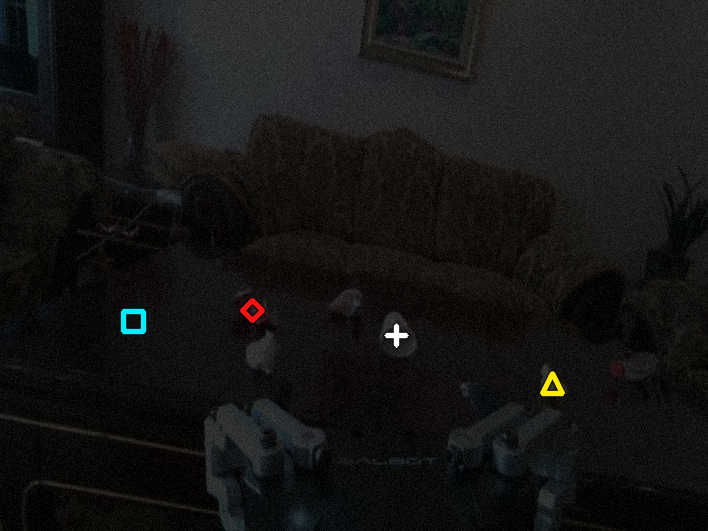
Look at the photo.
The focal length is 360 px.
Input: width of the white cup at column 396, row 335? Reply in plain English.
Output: To fit around the white cup at column 396, row 335, the fingers should spread 7.9 centimetres.
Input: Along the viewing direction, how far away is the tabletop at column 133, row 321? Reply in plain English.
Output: In camera coordinates, the tabletop at column 133, row 321 has a depth of 76.3 centimetres.
